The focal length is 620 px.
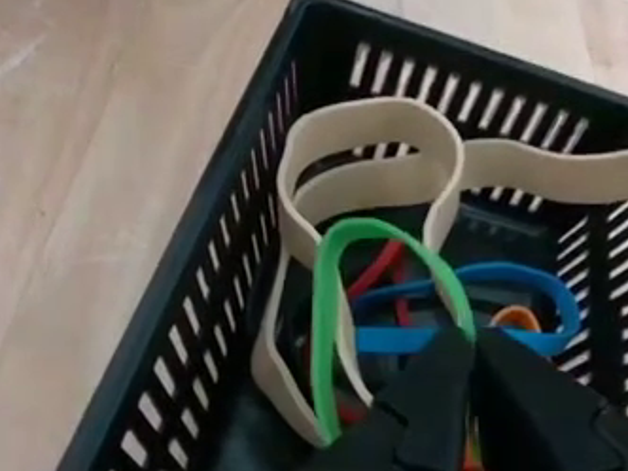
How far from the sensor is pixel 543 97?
0.174m

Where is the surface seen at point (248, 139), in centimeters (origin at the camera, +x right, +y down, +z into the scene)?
(-1.4, -2.2, 14.4)

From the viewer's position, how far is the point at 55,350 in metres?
0.163

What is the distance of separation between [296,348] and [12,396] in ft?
0.219

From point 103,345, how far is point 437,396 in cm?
11.4

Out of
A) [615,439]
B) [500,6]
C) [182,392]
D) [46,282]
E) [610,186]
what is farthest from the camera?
[500,6]

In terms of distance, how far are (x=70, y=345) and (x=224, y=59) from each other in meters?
0.118

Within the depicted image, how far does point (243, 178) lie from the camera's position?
144 mm

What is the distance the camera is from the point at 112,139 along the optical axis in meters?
0.204

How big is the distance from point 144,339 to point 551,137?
132mm

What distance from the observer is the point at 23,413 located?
154 mm

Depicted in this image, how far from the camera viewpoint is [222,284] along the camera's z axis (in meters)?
0.141

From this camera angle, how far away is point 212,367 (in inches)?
5.67

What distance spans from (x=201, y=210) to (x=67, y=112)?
0.101 meters

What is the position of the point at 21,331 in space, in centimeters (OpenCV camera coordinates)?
(-7.2, 2.4, 16.5)

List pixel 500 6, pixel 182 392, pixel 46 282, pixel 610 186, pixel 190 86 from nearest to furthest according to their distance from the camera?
pixel 182 392 → pixel 610 186 → pixel 46 282 → pixel 190 86 → pixel 500 6

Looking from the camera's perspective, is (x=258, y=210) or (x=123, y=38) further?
(x=123, y=38)

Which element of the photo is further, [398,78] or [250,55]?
[250,55]

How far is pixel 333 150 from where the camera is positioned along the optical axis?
6.71 inches

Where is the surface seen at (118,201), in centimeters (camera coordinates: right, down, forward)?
(-5.6, -1.0, 19.1)

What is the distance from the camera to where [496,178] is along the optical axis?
170mm

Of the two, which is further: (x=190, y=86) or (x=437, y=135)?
(x=190, y=86)

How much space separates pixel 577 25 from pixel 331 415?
0.816 ft
